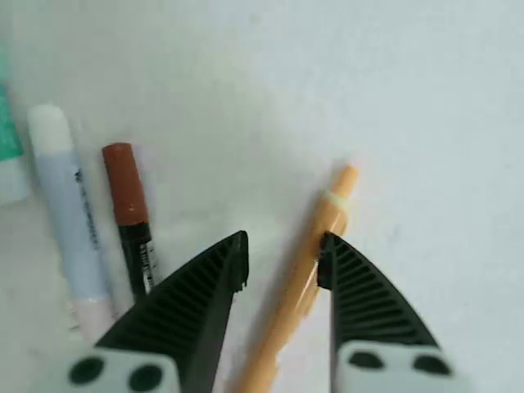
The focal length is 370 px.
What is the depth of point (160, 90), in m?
0.149
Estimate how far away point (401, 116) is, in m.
0.161
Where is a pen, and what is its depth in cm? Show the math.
Location: (300, 290)
Edge pixels: (287, 276), (317, 290)
Span in pixels = sqrt((317 - 287)^2 + (290 - 276)^2) = 33 px
True span ≈ 1.5 cm
Depth = focal length * true span / span in pixels = 370 * 1.5 / 33 = 16.8 cm
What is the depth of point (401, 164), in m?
0.167
